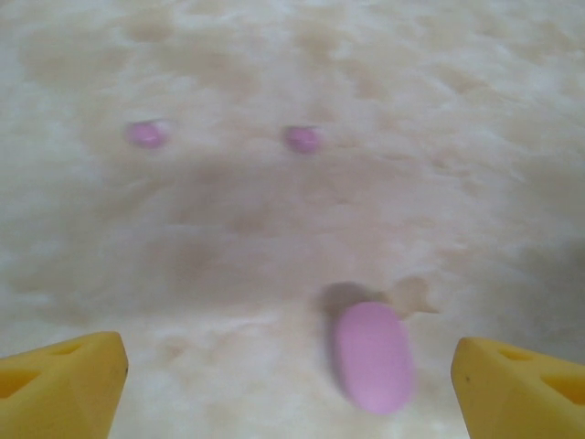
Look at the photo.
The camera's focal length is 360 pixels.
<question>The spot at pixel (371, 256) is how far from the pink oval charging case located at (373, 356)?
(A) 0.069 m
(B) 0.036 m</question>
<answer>A</answer>
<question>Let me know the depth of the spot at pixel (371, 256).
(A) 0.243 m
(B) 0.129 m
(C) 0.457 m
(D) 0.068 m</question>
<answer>A</answer>
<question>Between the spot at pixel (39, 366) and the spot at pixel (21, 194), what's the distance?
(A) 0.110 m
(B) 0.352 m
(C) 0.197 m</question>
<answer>C</answer>
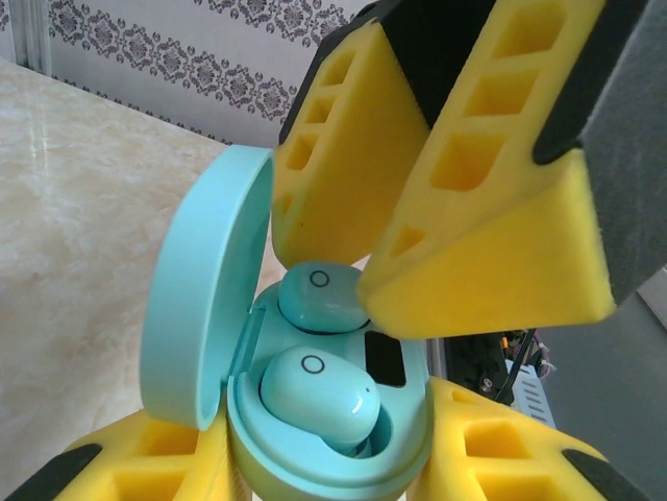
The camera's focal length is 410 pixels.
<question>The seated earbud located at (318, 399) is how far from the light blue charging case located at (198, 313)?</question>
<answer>0.025 m.</answer>
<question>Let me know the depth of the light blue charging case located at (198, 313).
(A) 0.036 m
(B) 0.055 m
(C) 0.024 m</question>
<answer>B</answer>
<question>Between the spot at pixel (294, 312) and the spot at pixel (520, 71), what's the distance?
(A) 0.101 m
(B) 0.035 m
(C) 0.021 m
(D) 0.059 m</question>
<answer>D</answer>
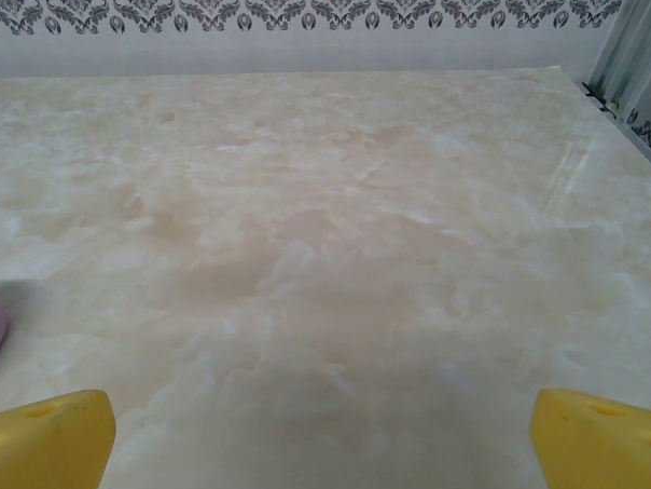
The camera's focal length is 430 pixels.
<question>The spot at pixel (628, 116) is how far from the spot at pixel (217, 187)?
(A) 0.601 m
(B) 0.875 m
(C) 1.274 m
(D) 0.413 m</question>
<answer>D</answer>
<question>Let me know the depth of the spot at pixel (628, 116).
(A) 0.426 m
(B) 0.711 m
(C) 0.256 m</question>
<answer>A</answer>
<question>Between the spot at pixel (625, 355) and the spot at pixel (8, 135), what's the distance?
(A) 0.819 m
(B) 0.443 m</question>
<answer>B</answer>
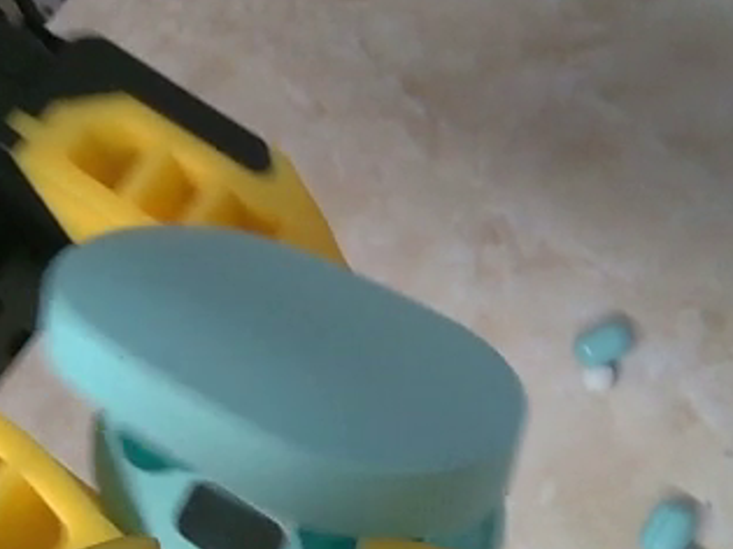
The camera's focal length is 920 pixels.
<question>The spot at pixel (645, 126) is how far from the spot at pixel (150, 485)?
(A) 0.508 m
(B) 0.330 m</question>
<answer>B</answer>
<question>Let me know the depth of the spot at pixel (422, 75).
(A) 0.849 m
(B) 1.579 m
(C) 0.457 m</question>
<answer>C</answer>
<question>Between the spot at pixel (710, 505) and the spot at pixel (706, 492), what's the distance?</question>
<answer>0.005 m.</answer>
